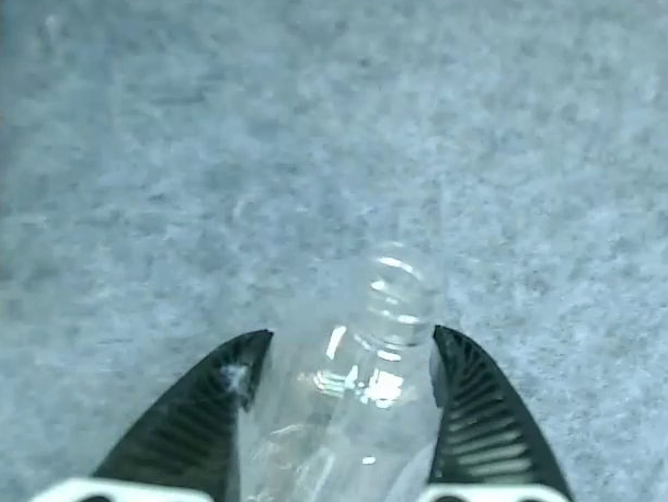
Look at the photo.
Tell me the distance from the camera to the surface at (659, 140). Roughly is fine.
14 centimeters from the camera.
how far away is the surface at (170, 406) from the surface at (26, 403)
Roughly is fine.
About 9 centimeters, straight-line.
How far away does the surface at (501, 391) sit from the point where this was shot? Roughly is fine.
Approximately 10 centimeters.
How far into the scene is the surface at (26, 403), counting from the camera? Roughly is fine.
Looks like 15 centimeters.
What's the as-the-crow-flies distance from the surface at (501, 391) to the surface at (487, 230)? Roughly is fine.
I'd say 6 centimeters.
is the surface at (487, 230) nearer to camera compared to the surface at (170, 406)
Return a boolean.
False
